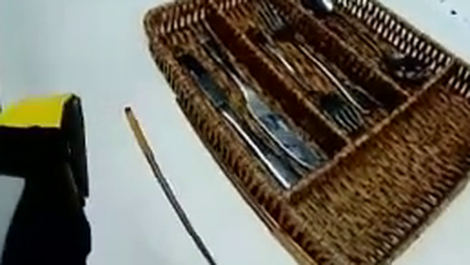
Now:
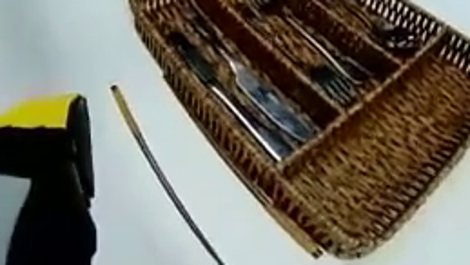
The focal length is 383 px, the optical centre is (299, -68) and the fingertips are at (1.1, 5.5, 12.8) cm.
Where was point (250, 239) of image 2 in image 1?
[256, 262]
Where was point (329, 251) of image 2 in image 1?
out of view
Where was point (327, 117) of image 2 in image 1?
[335, 146]
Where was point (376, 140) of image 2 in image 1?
[381, 169]
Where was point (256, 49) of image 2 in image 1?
[268, 77]
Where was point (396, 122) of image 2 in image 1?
[401, 151]
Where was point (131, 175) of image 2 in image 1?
[142, 193]
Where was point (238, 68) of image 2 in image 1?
[250, 94]
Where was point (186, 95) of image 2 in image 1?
[198, 120]
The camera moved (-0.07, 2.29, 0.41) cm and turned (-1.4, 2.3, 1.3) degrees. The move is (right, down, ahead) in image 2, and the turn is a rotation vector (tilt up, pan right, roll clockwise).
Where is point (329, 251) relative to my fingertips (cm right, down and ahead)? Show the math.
Same point in image 1: out of view, so can't triangulate
Depth ≈ 21.5 cm
Right of the camera ≈ 2.3 cm
Down from the camera ≈ 24.3 cm
Offset = (right, down, depth) − fingertips = (2.3, 24.3, 21.5) − (1.1, 5.5, 12.8) = (1.2, 18.8, 8.7) cm
Would the fingertips close on that exact spot? no
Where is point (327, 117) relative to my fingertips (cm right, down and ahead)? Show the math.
Same point in image 1: (335, 146)
Lens distortion: too large to triangulate
Depth ≈ 31.0 cm
Right of the camera ≈ 2.5 cm
Down from the camera ≈ 16.4 cm
Offset = (right, down, depth) − fingertips = (2.5, 16.4, 31.0) − (1.1, 5.5, 12.8) = (1.4, 10.9, 18.2) cm
Would the fingertips close on that exact spot? no
